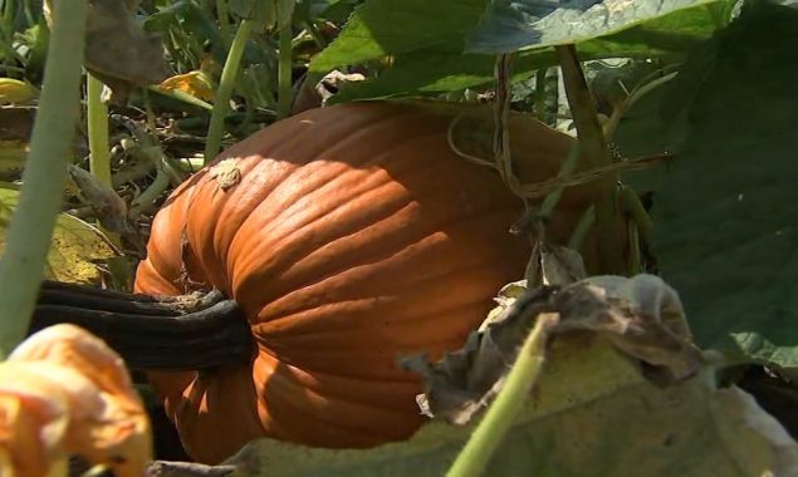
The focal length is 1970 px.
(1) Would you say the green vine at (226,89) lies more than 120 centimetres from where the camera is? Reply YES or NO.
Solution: YES
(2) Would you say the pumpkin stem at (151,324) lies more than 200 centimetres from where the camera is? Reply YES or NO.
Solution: NO
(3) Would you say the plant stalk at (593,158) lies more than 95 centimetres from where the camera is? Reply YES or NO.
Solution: YES
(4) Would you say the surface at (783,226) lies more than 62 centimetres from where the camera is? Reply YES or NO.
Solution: YES
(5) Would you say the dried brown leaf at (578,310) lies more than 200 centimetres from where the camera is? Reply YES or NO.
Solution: NO
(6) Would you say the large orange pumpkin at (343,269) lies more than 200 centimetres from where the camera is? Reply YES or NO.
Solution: NO
